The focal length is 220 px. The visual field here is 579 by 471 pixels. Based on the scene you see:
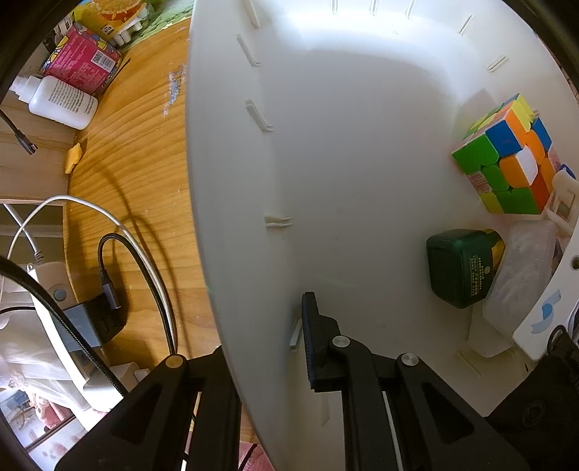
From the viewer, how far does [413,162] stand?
245 mm

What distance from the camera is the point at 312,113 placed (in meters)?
0.255

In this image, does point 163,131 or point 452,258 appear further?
point 163,131

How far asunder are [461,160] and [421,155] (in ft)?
0.211

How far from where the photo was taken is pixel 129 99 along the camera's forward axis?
302mm

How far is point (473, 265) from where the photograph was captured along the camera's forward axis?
17.3cm

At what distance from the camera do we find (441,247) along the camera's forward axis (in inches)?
8.39

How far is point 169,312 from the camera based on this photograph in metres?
0.301

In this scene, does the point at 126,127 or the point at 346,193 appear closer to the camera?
the point at 346,193

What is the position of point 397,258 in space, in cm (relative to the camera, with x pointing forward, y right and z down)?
(25.5, 13.6, 2.0)

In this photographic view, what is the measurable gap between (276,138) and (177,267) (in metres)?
0.233

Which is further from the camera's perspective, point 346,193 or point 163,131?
point 163,131

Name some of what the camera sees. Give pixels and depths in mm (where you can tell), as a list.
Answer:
- white bottle [60,100]
- dark green box [460,269]: 178 mm
- colourful puzzle cube [506,170]
- white plastic bin [232,182]
- clear plastic case [522,269]

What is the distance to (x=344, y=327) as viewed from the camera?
26.3 centimetres

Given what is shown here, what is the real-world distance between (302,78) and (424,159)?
20.2 centimetres

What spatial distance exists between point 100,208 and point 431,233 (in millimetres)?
509

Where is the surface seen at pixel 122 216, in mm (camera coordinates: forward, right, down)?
(313, -297, -47)

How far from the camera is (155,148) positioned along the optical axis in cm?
29.9
